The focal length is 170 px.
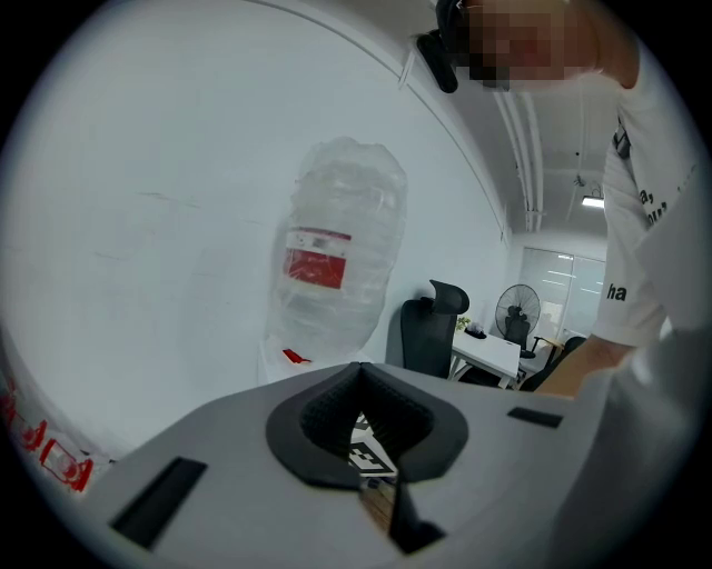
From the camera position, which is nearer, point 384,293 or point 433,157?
point 384,293

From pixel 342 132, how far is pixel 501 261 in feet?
9.376

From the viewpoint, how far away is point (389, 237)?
12.02 inches

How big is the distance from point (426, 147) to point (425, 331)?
3.143 ft

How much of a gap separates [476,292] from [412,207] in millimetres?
1369

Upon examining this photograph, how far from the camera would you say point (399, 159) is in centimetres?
61.2

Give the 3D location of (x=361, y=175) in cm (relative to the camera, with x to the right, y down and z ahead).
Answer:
(0.5, -18.1, 25.3)

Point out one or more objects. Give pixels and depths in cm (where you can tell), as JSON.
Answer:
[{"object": "fan", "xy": [516, 310]}, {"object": "white desk", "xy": [487, 352], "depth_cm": 90.3}]

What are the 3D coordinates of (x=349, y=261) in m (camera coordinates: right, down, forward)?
(-0.014, -0.036, 0.282)

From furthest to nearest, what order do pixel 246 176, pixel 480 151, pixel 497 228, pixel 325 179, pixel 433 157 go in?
pixel 497 228 → pixel 480 151 → pixel 433 157 → pixel 246 176 → pixel 325 179

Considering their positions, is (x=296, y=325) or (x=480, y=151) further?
(x=480, y=151)

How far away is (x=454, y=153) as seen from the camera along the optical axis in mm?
866

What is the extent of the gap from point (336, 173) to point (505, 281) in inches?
160.87

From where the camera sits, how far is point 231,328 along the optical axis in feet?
1.274

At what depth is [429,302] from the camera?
82.6 centimetres

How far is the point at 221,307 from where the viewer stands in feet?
1.203

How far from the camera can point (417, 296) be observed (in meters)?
0.865

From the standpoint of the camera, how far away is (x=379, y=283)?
0.324m
